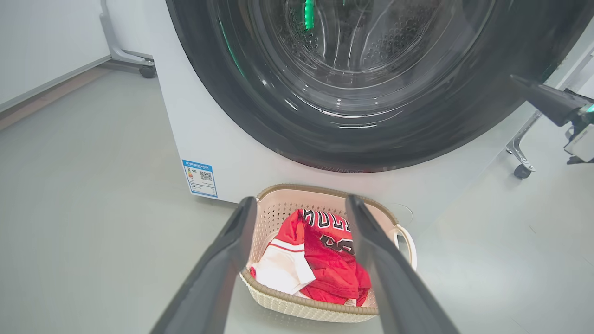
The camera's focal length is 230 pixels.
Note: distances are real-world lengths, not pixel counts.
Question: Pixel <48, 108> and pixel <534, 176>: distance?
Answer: Around 1807 millimetres.

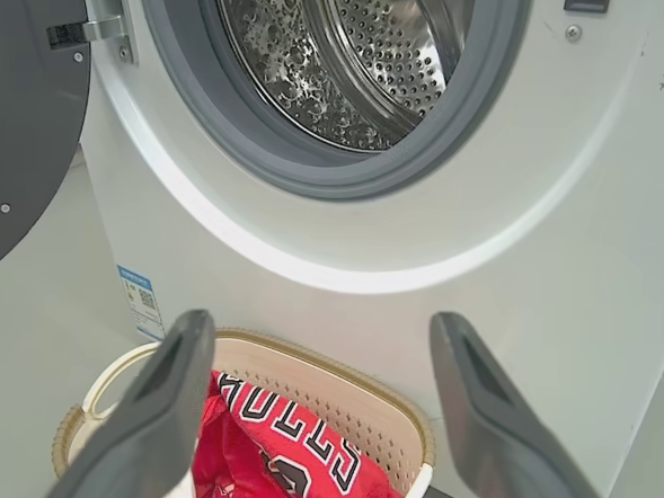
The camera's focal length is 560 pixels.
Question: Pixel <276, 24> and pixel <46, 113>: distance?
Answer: Around 292 millimetres.

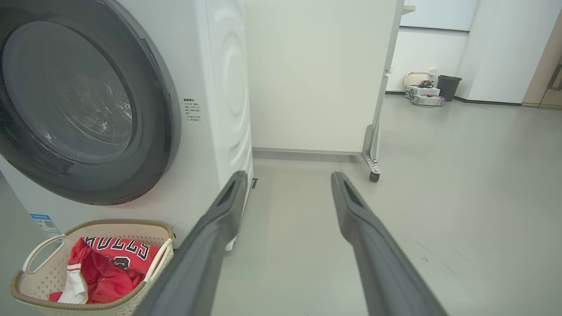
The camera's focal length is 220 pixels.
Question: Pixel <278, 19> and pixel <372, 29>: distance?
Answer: Around 354 millimetres.

